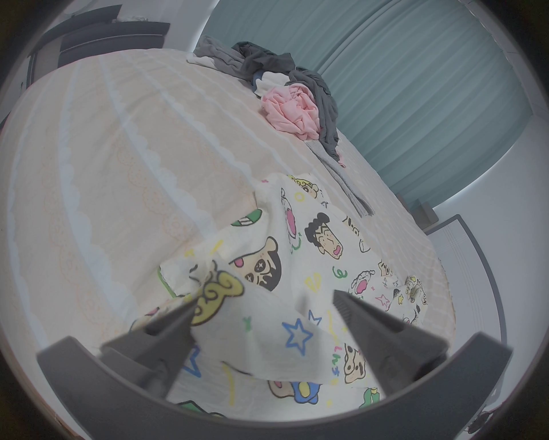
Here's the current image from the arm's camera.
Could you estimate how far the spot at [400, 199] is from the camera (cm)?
Close to 124.5 cm.

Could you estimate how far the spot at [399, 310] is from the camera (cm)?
Close to 19.9 cm.

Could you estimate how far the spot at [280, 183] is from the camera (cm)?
Close to 16.5 cm.

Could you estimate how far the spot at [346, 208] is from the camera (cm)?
Close to 27.6 cm.

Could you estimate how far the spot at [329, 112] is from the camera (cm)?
Close to 33.0 cm.

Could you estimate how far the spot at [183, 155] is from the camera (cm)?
Close to 12.7 cm.

